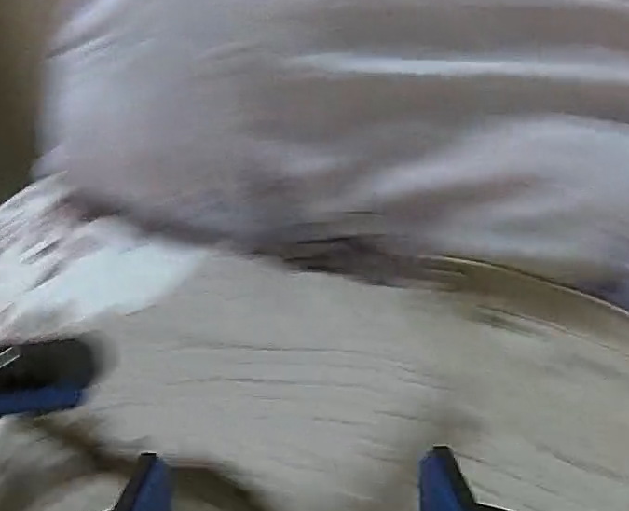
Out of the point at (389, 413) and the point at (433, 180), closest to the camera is the point at (389, 413).
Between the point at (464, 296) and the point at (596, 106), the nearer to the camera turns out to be the point at (596, 106).
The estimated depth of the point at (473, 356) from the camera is 27.5cm.
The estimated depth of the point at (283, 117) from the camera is 31.9cm.
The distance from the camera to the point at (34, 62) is 76.9cm.
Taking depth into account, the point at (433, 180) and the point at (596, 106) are 9.4cm apart.
